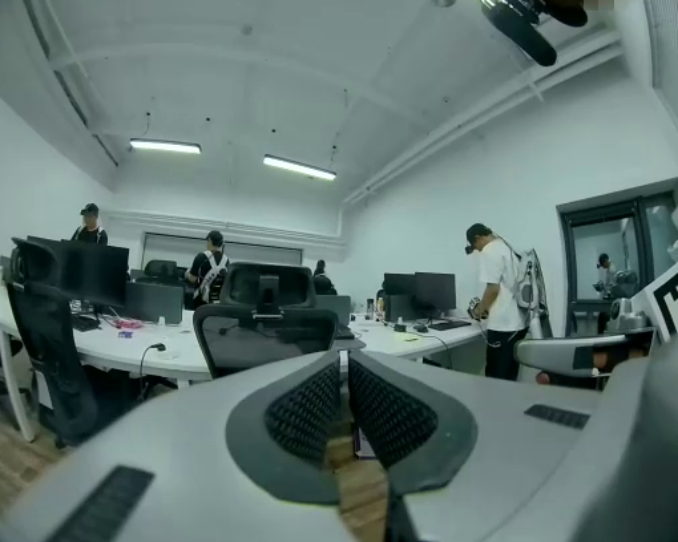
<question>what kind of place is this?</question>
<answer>it's an office with white walls, long desks, computer monitors and mesh-backed chairs.</answer>
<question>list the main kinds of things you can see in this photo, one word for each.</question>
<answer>people, desks, chairs, monitors, keyboards, lights, caps, window</answer>
<question>Tell me the distance from the camera to the surface at x=326, y=205.</question>
<answer>4.37 metres</answer>
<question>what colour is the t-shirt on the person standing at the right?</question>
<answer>white</answer>
